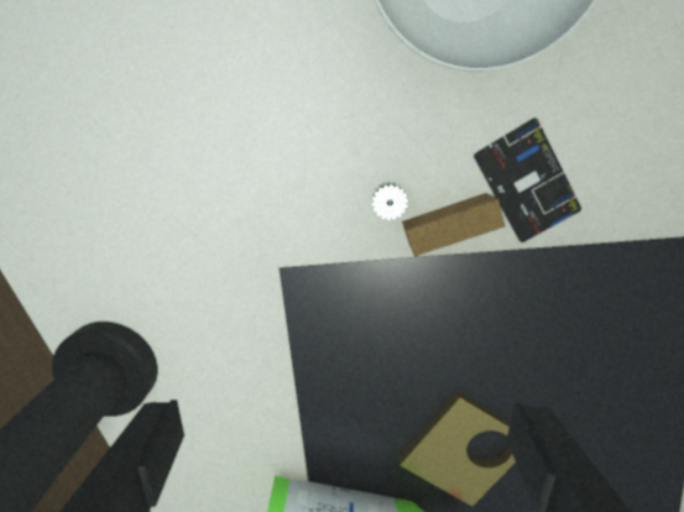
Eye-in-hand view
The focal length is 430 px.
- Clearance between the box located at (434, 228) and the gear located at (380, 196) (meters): 0.010 meters
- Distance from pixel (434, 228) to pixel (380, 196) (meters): 0.048 meters
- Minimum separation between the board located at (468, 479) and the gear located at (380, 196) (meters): 0.180 meters
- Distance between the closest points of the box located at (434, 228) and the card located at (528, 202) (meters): 0.004 meters
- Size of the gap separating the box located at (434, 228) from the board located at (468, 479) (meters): 0.148 meters
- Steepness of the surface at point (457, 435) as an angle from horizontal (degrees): 0°
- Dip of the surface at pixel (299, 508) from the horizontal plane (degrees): 66°
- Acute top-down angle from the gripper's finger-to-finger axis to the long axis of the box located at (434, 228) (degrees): 20°
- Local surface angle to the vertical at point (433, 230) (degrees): 90°
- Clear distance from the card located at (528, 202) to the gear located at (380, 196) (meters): 0.060 meters
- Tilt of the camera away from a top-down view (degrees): 18°
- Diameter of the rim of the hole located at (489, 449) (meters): 0.043 meters
